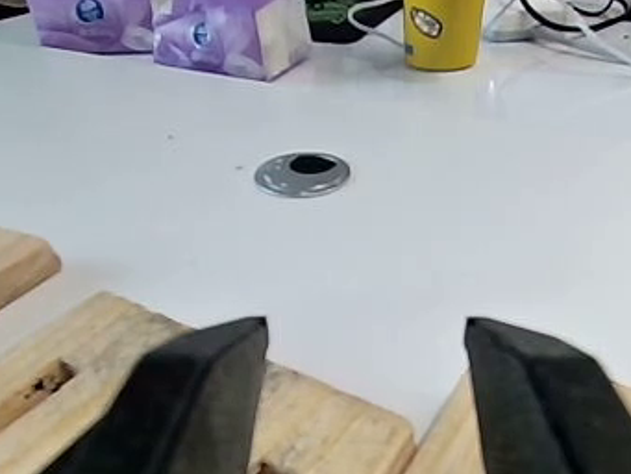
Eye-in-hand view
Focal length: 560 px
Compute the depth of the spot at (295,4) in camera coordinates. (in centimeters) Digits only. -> 54.8
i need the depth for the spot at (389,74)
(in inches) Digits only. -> 20.6
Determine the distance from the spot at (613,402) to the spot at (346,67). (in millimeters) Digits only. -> 517
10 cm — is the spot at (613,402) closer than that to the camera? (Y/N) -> Y
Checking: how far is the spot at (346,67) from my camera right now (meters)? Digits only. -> 0.551
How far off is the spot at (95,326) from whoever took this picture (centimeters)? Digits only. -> 20.1
